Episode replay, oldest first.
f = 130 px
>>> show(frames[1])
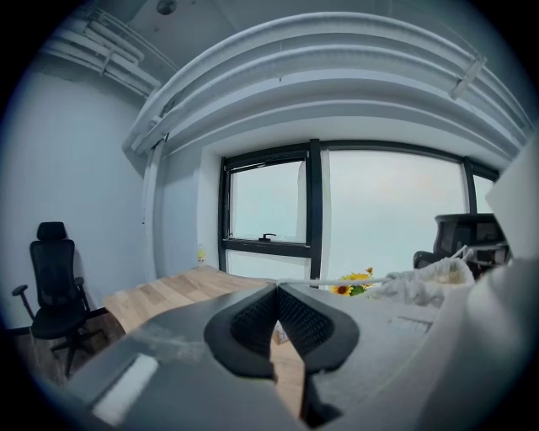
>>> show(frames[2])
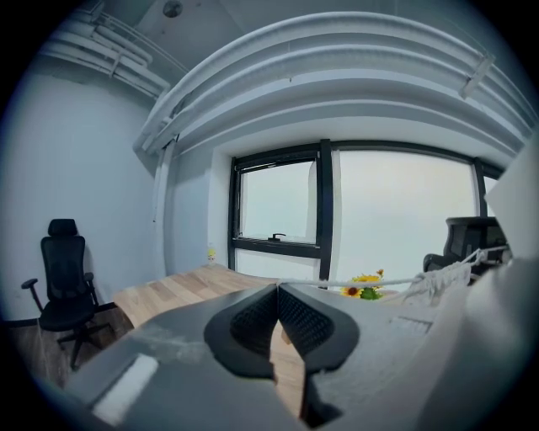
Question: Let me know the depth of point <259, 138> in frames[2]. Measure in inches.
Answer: 36.4

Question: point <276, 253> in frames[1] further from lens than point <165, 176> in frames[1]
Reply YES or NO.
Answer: NO

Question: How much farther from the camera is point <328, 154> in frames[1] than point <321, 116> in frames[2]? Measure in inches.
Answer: 10.7

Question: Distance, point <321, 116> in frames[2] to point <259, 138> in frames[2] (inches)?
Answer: 19.4

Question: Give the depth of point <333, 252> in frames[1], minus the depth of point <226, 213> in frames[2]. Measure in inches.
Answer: -11.2

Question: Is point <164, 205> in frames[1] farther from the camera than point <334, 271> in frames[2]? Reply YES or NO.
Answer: YES

